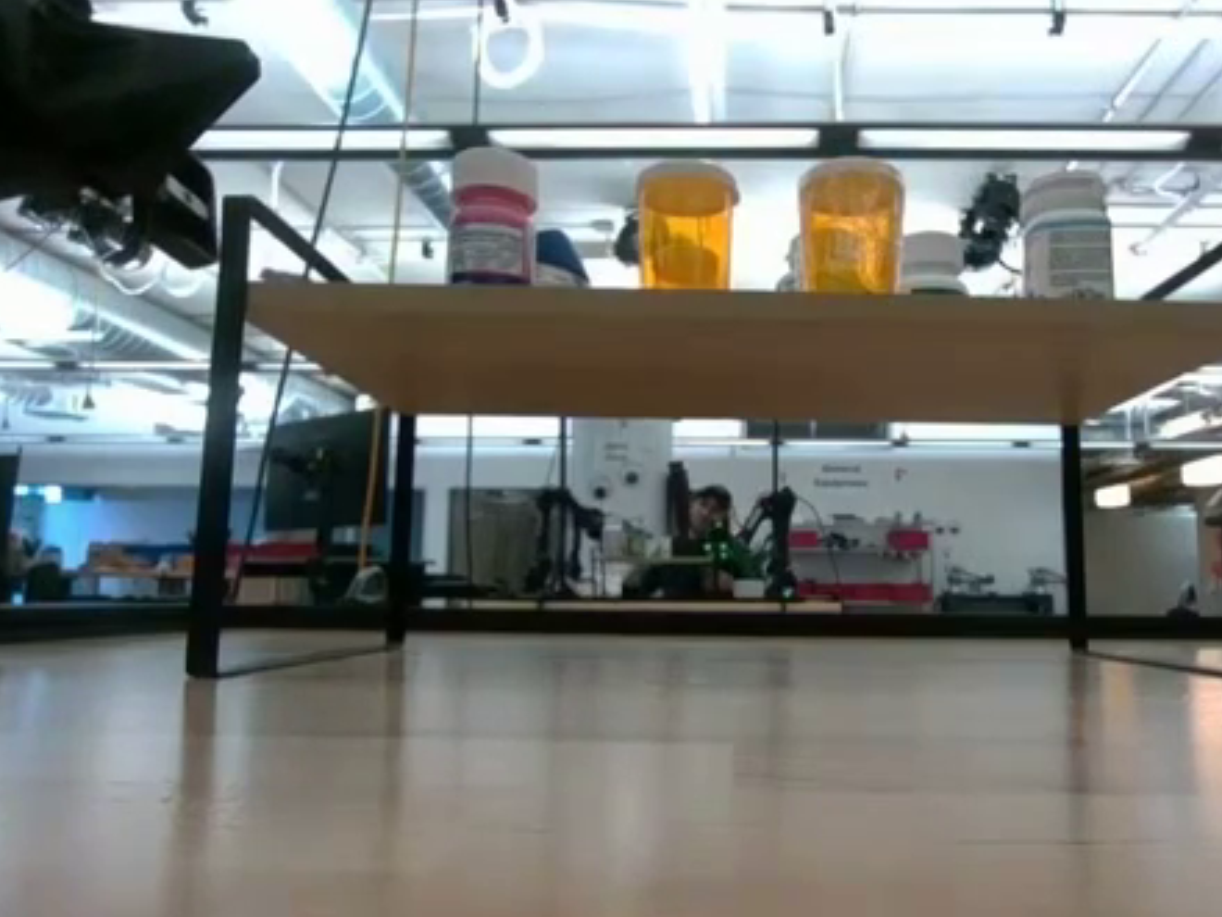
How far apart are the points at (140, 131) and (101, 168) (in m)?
0.025
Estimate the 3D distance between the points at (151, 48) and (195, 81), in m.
0.020
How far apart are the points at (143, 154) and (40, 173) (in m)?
0.041
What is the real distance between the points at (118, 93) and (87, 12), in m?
0.104
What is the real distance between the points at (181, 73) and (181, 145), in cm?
3.4
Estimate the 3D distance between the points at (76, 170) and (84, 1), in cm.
9.2
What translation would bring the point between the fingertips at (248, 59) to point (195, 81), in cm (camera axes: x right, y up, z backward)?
-1.6, -1.4, 1.0
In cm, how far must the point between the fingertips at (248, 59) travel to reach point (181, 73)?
2.6
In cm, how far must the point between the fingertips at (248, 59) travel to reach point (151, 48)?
3.4
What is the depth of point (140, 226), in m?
0.422
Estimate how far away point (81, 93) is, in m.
0.344
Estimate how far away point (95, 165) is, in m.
0.380
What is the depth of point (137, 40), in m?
0.356
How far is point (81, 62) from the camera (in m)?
0.356
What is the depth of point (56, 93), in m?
0.342
